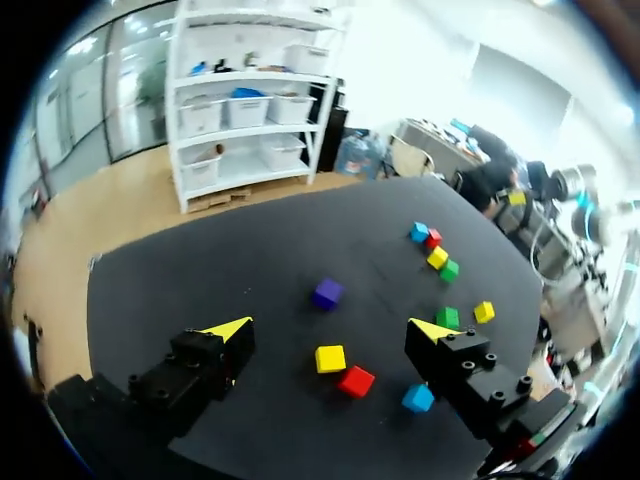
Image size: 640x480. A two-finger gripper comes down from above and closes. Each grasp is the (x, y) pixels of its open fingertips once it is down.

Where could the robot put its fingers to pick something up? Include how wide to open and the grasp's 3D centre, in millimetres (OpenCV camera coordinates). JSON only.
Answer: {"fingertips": [[328, 342], [330, 381]], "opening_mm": 54, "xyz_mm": [0, 149, 239]}

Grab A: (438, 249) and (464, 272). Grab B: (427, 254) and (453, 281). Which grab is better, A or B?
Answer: B

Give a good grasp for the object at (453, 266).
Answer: [[430, 252], [453, 282]]

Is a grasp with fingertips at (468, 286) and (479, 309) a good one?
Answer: No

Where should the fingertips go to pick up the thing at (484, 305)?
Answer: [[477, 302], [486, 327]]

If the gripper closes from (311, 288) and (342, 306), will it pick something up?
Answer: Yes

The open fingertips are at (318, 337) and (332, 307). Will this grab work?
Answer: No

